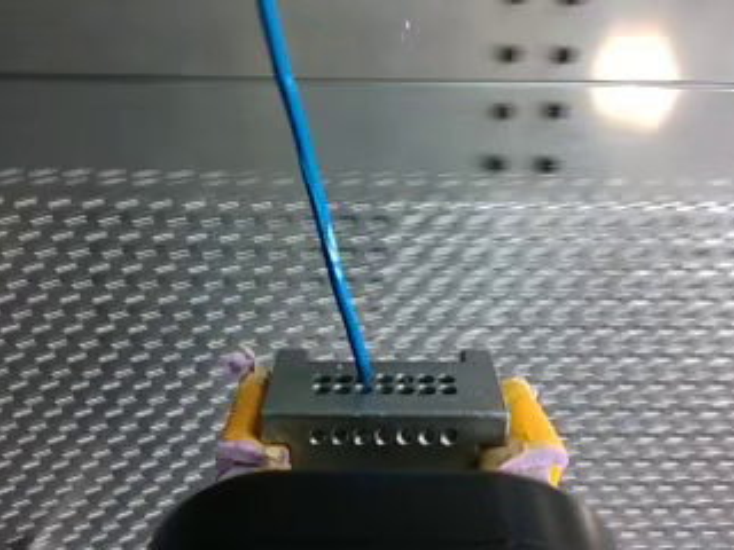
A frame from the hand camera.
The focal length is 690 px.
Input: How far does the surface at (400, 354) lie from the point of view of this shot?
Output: approx. 448 mm
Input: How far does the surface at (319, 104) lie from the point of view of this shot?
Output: approx. 398 mm
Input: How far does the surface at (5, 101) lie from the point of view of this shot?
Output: approx. 398 mm
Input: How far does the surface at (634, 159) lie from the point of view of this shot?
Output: approx. 408 mm
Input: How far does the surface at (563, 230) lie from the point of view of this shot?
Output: approx. 422 mm
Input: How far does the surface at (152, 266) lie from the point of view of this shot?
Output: approx. 429 mm
